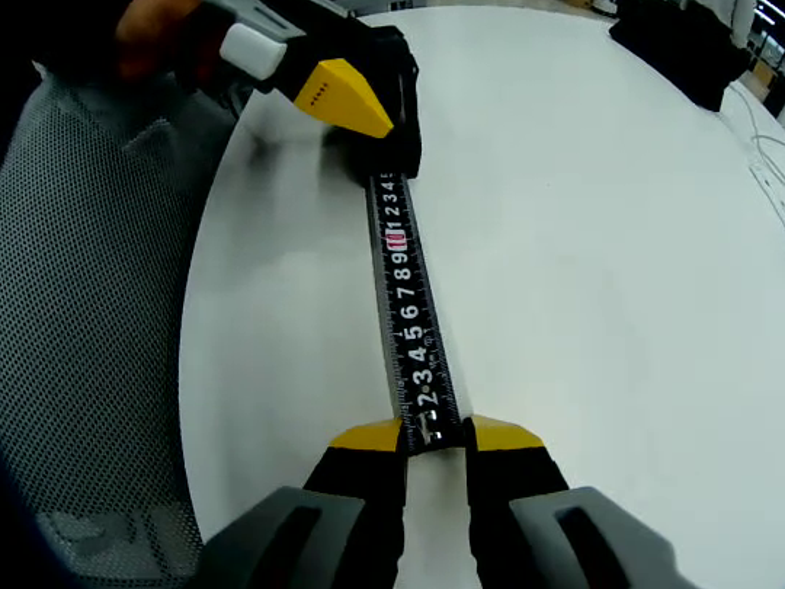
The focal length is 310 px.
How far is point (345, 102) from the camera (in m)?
0.13
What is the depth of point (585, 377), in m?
0.13
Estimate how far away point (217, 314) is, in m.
0.15
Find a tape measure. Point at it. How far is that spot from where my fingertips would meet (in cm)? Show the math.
Where the fingertips would meet: pixel (436, 415), depth ~ 12.5 cm
Tape measure: pixel (417, 364), depth ~ 12.4 cm
Forward = object depth - fingertip depth = 12.4 - 12.5 = -0.1 cm
Right of the fingertips ~ -0.8 cm
Down from the fingertips ~ -2.5 cm
Total distance = sqrt(forward**2 + right**2 + down**2) = sqrt((-0.1)**2 + (-0.8)**2 + (-2.5)**2) = 2.6 cm
